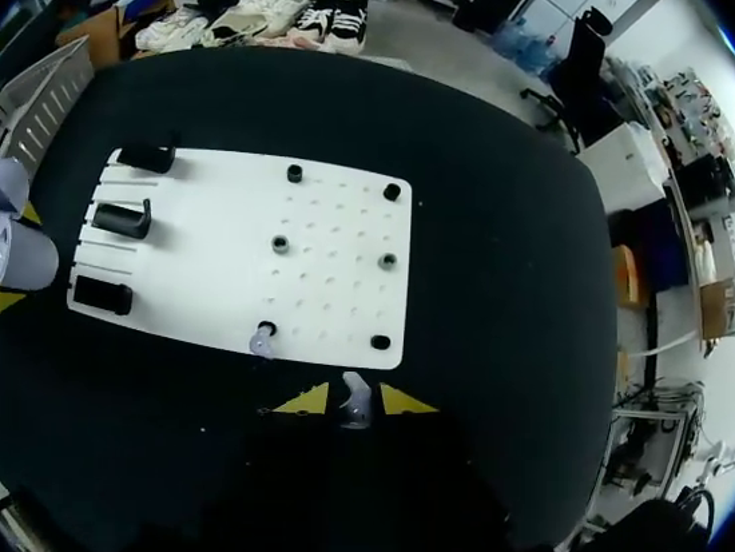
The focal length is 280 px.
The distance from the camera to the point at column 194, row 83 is 21.7 centimeters.
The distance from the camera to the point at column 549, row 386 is 25.0 centimeters.
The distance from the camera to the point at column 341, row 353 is 19.6 centimeters.
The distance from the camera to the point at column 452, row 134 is 28.1 centimeters.
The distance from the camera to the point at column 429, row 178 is 25.7 centimeters.
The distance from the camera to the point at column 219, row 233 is 18.9 centimeters.
